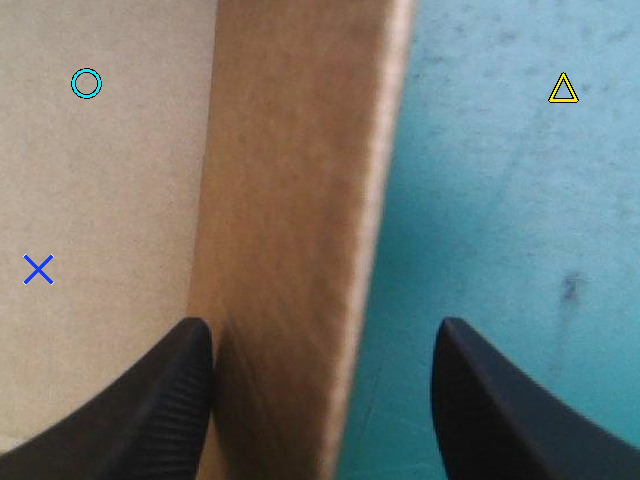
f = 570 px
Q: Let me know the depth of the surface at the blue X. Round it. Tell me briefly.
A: Approximately 7 in.
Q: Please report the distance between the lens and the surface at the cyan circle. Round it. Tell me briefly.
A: Roughly 7 in.
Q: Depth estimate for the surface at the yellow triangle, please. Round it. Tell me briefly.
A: 6 in from the camera.
